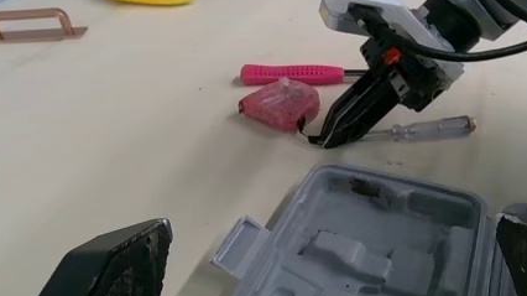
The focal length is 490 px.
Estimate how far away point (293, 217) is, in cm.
30.6
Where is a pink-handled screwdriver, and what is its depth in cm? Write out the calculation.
Location: (290, 74)
Opposite edges: (240, 75), (345, 75)
Apparent span = 345 - 240 = 105 px
True span ≈ 10.0 cm
Distance from the camera = focal length · true span / apparent span = 490 · 10.0 / 105 = 46.7 cm
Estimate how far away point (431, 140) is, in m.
0.387
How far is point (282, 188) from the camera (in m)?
0.349
